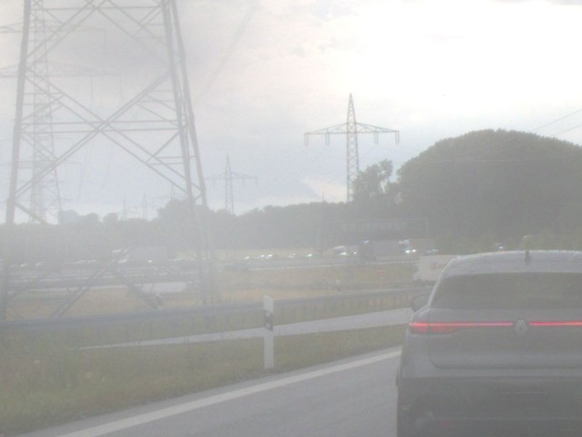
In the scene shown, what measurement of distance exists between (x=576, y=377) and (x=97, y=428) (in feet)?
20.9

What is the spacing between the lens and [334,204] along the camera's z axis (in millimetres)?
14847

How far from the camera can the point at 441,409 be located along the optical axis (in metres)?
14.8

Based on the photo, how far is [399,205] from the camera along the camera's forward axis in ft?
49.0

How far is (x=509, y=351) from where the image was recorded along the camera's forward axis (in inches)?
581

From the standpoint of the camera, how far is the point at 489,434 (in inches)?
579

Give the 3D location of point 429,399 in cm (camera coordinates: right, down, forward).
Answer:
(87, 113, 1476)

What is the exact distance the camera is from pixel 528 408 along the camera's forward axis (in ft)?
48.1

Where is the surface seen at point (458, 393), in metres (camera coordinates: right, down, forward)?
(1.05, 1.09, 14.72)

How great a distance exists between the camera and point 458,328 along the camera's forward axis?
14.8 metres

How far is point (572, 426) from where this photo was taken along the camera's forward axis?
1460cm

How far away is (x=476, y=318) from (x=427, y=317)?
1.03 ft

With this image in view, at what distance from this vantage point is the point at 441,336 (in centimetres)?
1477

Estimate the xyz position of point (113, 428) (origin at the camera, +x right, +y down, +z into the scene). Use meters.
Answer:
(-1.53, 1.80, 20.27)
